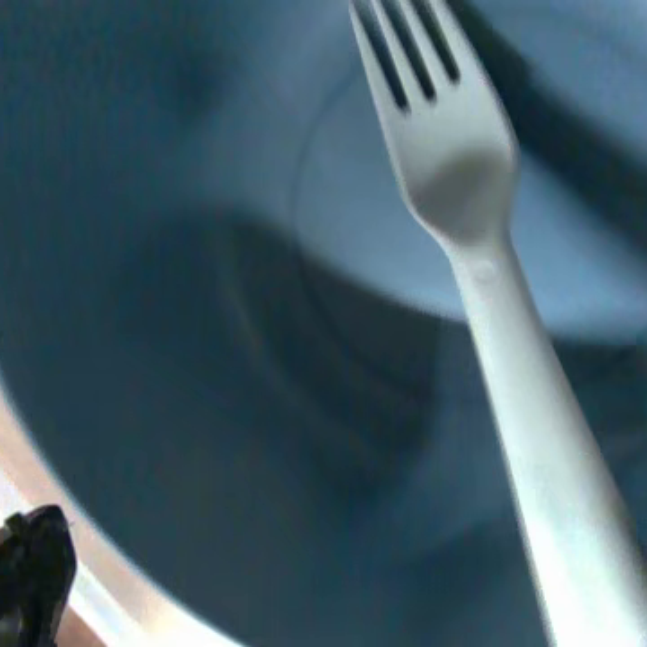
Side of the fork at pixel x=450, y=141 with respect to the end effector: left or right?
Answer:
right
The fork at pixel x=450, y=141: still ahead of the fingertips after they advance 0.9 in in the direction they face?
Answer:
Yes.
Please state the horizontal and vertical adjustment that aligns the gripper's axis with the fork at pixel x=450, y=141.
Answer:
Right by 0.8 in / up by 2.2 in.
